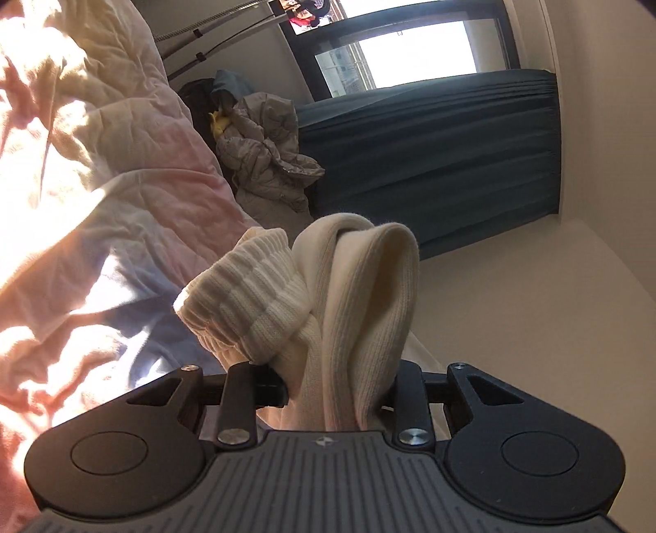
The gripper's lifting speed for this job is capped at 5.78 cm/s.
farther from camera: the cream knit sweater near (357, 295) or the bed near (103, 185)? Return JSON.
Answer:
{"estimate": "bed"}
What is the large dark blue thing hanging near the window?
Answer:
A curtain
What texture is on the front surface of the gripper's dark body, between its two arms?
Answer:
Parallel ridges
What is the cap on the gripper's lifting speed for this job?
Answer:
5.78 cm/s
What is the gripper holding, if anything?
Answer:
It is holding a piece of cream knitted fabric.
